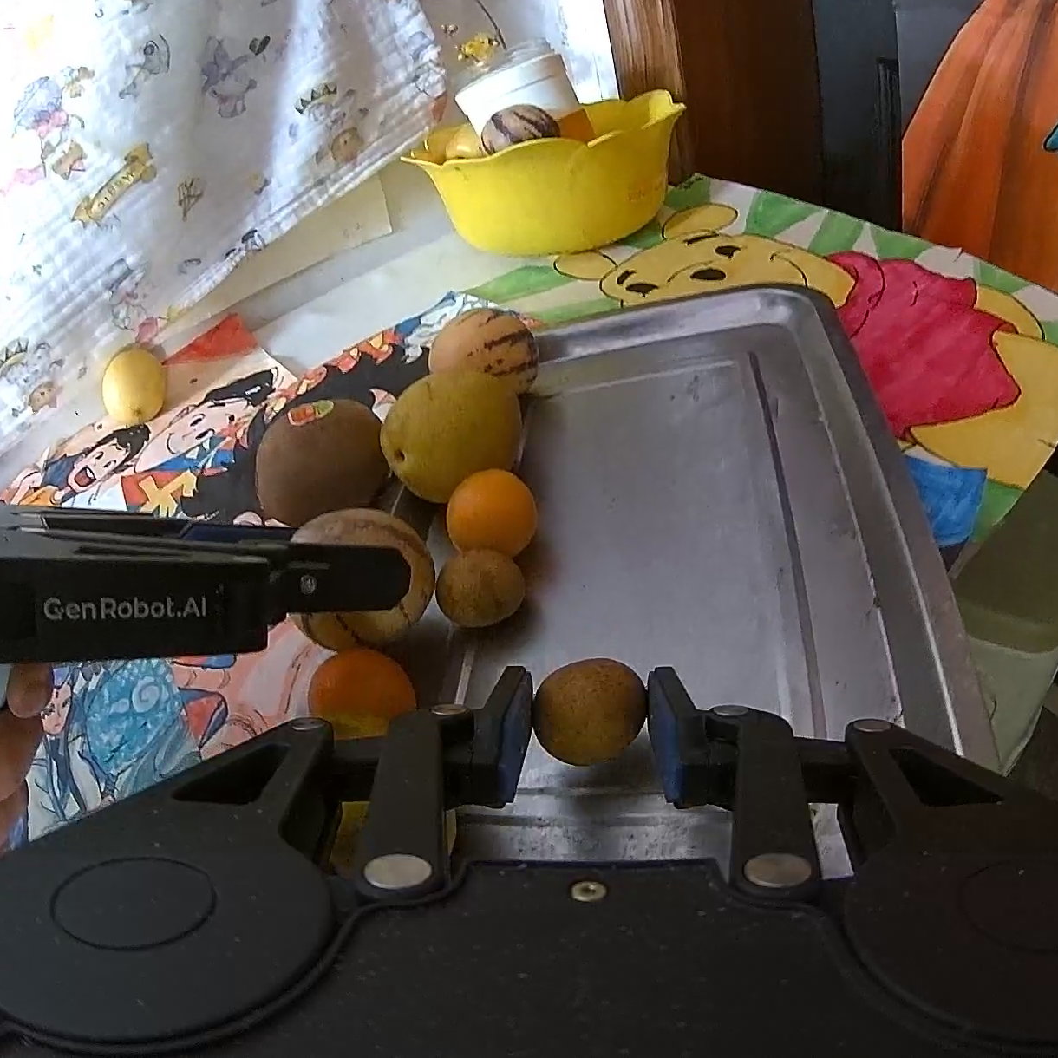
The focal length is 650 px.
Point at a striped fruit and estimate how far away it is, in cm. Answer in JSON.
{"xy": [487, 339], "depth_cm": 28.9}
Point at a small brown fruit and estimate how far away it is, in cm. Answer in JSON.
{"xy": [589, 708], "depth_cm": 12.9}
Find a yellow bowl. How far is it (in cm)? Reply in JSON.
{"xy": [550, 194], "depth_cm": 38.9}
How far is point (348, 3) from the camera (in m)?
0.355
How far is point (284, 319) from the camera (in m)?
0.484
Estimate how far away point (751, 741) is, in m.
0.085
